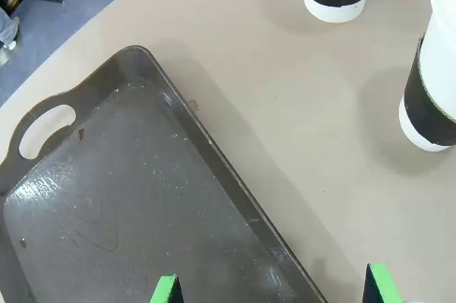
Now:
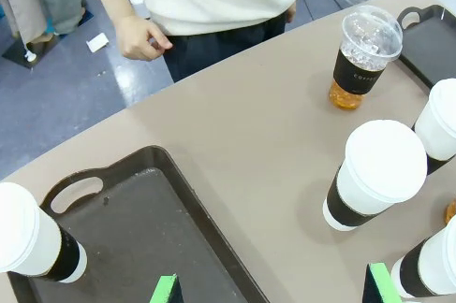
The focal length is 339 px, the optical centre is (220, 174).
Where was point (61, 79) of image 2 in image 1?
[94, 5]
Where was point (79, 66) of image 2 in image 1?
out of view
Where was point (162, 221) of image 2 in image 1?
[152, 153]
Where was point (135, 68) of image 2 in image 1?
out of view
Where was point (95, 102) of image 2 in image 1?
hidden
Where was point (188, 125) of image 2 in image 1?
[185, 11]
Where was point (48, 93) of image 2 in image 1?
[83, 21]
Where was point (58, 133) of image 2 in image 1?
hidden
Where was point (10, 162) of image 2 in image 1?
hidden
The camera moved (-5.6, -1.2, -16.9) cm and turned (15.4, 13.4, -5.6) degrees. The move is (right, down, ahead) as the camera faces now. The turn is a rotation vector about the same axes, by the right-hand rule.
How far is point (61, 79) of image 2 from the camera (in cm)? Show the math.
In image 1: (94, 5)
Lens distortion: too large to triangulate
Estimated depth: about 166.5 cm
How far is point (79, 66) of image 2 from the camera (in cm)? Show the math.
In image 1: out of view, so can't triangulate
Estimated depth: about 170.1 cm
